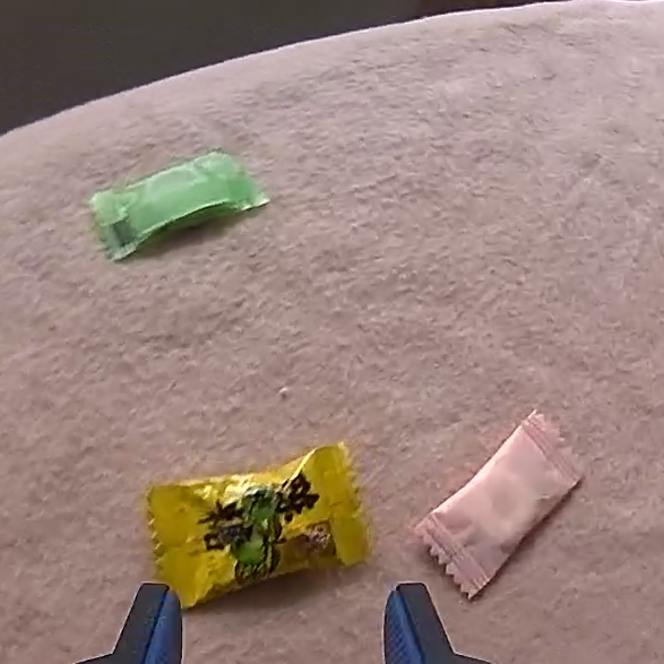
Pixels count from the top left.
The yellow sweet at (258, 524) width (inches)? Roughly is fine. Looks like 1 in.
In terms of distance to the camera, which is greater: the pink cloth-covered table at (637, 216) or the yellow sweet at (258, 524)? The more distant is the pink cloth-covered table.
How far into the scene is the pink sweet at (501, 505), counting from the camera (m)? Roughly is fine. Somewhere near 0.17 m.
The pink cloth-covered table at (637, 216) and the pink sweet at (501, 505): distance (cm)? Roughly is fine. Roughly 13 cm.
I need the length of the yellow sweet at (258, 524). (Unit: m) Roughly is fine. It measures roughly 0.05 m.
